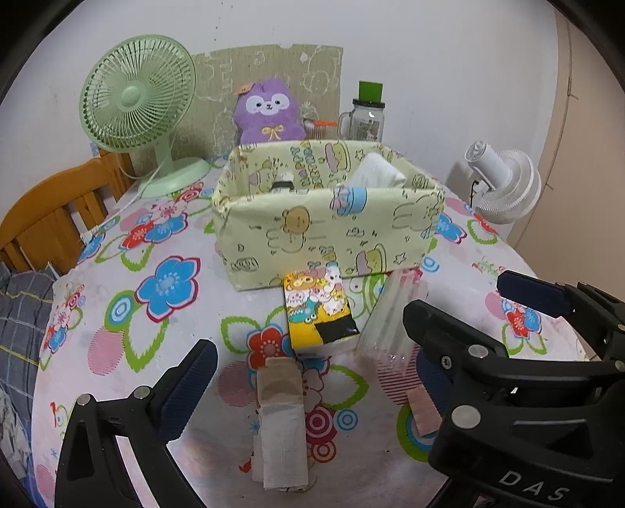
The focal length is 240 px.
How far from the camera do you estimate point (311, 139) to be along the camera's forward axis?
0.484 meters

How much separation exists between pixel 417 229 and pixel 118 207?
530 mm

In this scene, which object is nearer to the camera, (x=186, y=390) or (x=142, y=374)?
(x=186, y=390)

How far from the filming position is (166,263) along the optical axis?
0.249 m

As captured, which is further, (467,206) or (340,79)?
(340,79)

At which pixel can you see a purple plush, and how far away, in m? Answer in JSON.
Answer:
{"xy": [268, 111], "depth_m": 0.394}

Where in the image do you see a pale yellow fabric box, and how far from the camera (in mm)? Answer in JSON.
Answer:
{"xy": [313, 231], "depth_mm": 178}

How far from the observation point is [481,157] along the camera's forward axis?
506mm

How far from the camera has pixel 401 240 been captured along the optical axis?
206mm

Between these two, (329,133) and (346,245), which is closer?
(346,245)

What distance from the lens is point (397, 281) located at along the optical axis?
0.222 metres

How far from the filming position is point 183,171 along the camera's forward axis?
1.333 feet

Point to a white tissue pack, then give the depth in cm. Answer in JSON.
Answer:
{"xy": [375, 172], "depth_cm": 24.3}

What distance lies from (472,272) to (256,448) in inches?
11.34

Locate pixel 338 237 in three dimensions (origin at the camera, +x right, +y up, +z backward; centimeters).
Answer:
(1.8, 2.8, -18.8)

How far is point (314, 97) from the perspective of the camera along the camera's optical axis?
0.473m

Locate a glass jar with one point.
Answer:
(365, 117)

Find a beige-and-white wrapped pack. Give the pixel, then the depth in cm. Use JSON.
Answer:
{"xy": [281, 422], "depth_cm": 13.1}

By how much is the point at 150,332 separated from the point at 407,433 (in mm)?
234

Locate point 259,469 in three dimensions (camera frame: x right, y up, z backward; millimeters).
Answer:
(-36, -127, -114)

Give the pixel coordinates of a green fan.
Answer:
(137, 102)

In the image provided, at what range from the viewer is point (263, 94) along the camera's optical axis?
0.393 meters

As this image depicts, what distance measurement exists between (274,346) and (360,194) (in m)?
0.134
